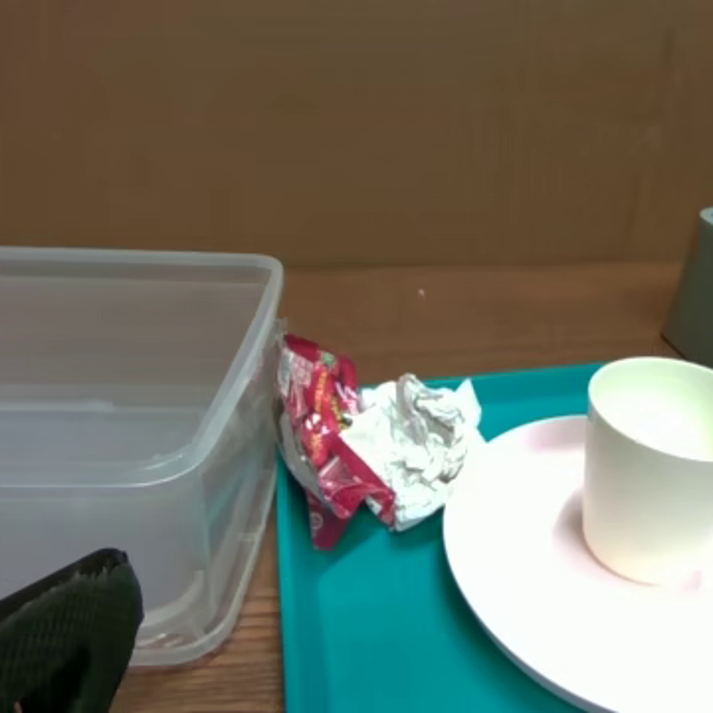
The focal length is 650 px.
To line the gripper up with the round white plate at (636, 646), it should move 8.0 cm to the right and 15.5 cm down.
To point right at the teal tray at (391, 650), the image-frame shift for the gripper is down.
The distance separating the cup from the fingertips is 23.7 cm.
Looking down the gripper's axis, the fingertips are behind the round white plate at (636, 646) by 11.8 cm.
The teal tray lies ahead of the gripper tips, along the gripper axis, by 11.4 cm.
